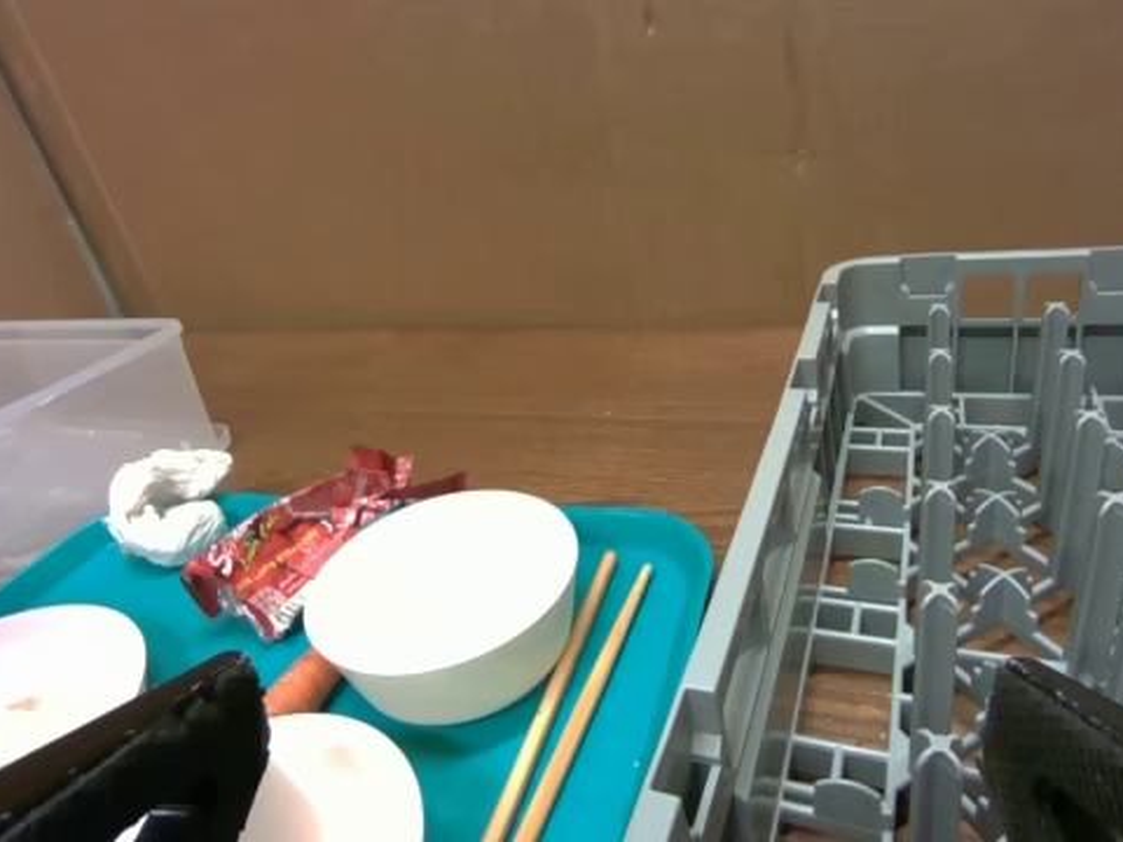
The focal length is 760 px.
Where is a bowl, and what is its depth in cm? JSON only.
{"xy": [438, 597], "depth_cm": 33.3}
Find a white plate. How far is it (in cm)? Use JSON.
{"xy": [17, 679], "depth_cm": 37.3}
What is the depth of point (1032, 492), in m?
0.365
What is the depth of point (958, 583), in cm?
32.5
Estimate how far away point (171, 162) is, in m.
0.783
